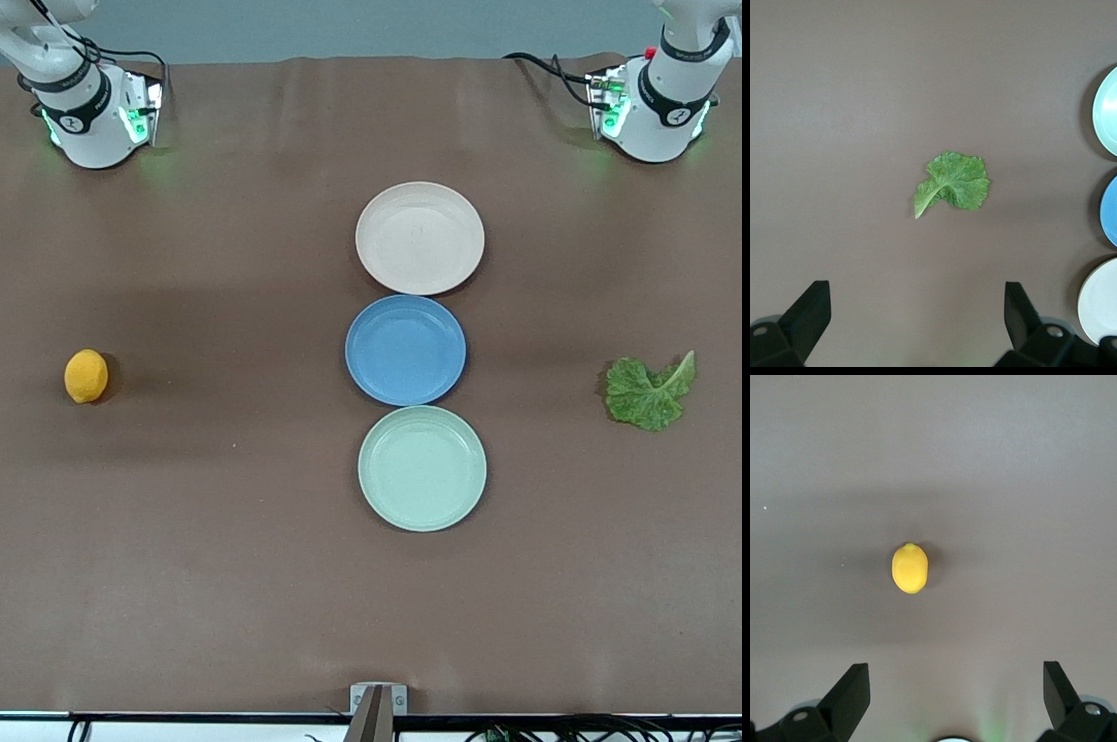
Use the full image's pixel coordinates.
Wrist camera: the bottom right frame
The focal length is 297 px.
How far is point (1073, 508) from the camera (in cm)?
53.2
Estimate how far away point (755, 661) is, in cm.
61.1
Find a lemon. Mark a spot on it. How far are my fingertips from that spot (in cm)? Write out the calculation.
Where the fingertips would meet: pixel (956, 667), depth ≈ 16.4 cm
Lemon: pixel (910, 568), depth ≈ 50.7 cm
Forward = object depth − fingertip depth = 50.7 − 16.4 = 34.3 cm
Right of the fingertips ≈ -10.1 cm
Down from the fingertips ≈ -4.4 cm
Distance = √(forward² + right² + down²) = √(34.3² + (-10.1)² + (-4.4)²) = 36.0 cm
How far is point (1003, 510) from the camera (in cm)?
52.9
